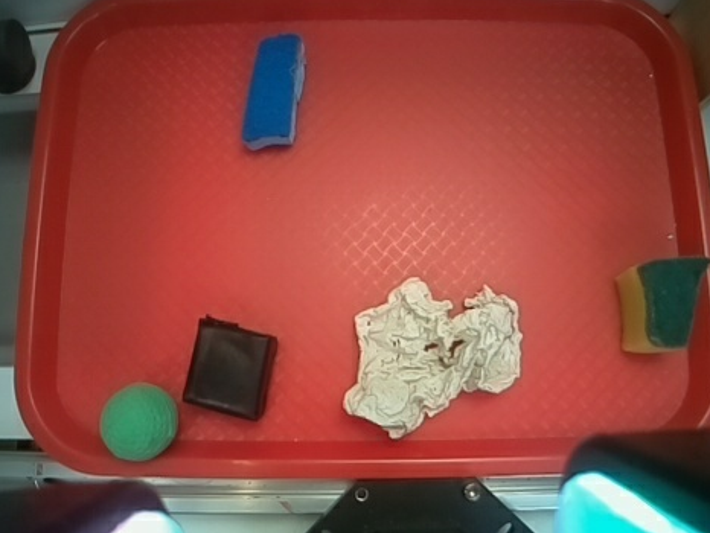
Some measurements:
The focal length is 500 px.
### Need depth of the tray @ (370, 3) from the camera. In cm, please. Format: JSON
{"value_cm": 33.2}

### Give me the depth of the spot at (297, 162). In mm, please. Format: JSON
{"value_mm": 319}

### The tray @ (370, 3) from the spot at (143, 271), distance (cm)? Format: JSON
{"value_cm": 22.3}

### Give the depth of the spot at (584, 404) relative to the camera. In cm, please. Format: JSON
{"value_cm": 28.7}

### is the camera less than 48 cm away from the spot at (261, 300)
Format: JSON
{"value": true}

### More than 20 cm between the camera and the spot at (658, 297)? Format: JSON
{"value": true}

